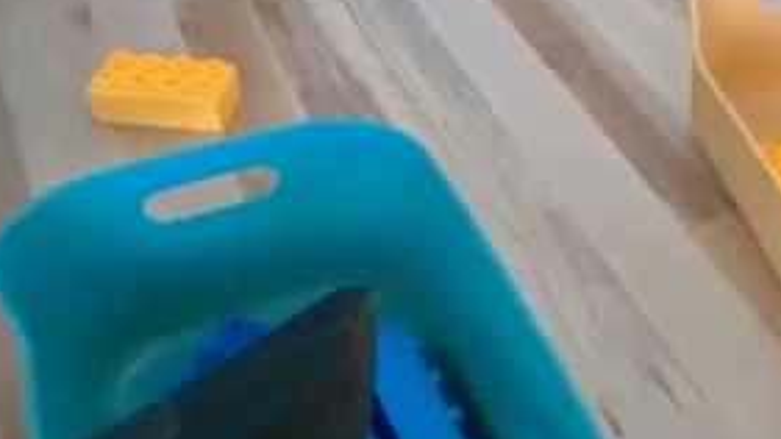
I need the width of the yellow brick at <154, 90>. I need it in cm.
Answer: 3.5 cm
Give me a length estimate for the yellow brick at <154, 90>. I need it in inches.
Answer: 2.7 in
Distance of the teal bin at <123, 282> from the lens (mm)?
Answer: 320 mm
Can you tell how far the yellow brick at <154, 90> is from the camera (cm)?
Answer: 42.9 cm
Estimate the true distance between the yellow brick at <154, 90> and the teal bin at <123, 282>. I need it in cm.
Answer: 13.9 cm
